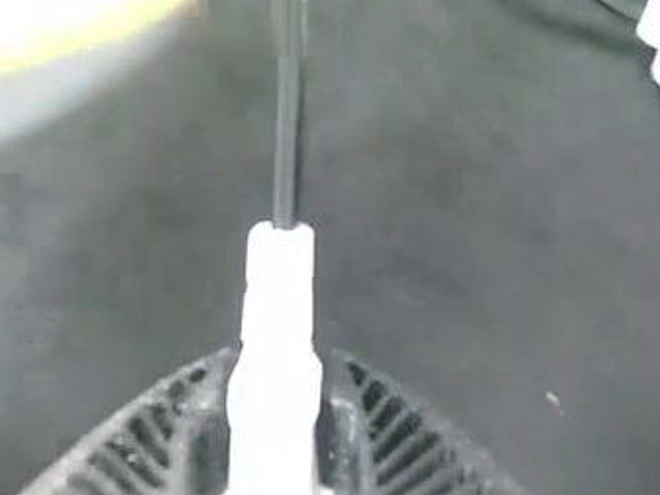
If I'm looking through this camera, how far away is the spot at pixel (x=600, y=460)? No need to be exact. Close to 9 in.
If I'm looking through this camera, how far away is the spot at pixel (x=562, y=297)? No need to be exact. Close to 9 in.
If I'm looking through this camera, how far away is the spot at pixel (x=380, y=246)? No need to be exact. Close to 9 in.
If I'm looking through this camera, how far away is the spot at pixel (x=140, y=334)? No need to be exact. Close to 9 in.
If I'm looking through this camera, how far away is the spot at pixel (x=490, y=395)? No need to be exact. Close to 9 in.
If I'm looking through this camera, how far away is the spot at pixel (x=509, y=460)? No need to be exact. Close to 9 in.
